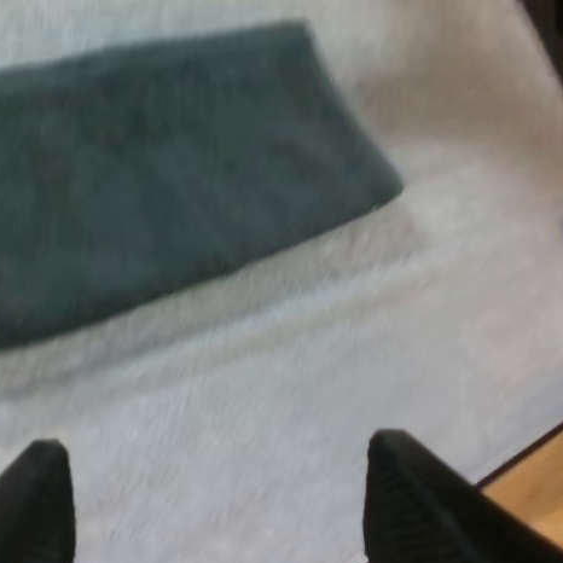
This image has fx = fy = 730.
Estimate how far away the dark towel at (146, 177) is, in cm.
41.8
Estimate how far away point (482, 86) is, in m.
0.577
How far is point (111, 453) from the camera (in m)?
0.359
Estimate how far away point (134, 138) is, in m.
0.413
